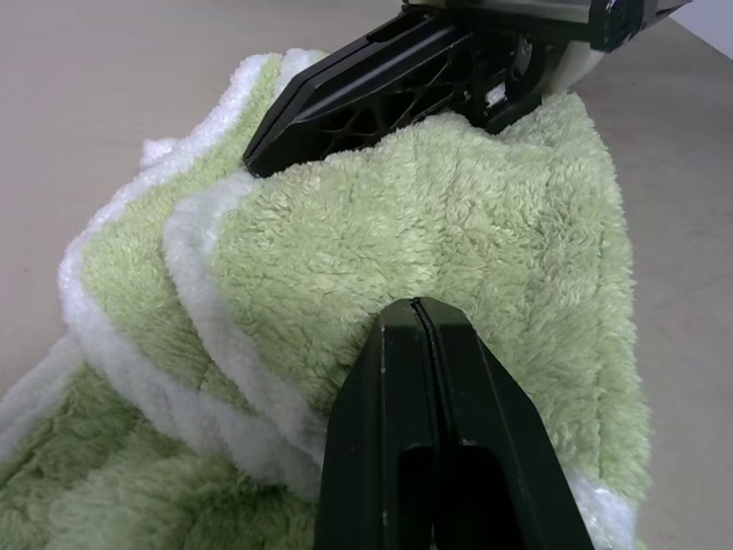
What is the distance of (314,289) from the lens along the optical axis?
94mm

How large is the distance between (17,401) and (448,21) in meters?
0.14

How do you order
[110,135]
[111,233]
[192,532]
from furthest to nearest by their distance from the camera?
[110,135] > [111,233] > [192,532]

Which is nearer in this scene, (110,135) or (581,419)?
(581,419)

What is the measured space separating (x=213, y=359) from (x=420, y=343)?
4.0cm

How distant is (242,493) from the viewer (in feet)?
0.25

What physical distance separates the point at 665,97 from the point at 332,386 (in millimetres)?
218

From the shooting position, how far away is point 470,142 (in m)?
0.12

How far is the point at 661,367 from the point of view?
111 millimetres

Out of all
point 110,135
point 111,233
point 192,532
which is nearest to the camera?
point 192,532

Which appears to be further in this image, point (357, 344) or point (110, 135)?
point (110, 135)

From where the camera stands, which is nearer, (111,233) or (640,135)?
(111,233)

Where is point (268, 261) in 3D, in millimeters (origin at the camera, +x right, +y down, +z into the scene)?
(-21, -3, 96)

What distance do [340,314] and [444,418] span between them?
36mm

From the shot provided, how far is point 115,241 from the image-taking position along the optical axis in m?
0.10

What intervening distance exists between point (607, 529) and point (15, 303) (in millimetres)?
139

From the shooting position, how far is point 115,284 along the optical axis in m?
0.10

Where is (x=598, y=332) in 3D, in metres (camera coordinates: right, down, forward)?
(0.045, 0.011, 0.088)

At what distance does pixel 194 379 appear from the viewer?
8.6 centimetres

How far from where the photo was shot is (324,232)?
104 mm

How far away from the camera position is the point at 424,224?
10.8cm

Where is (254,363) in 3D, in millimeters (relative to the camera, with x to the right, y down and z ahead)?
(-21, 16, 85)

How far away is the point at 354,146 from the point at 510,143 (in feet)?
0.14
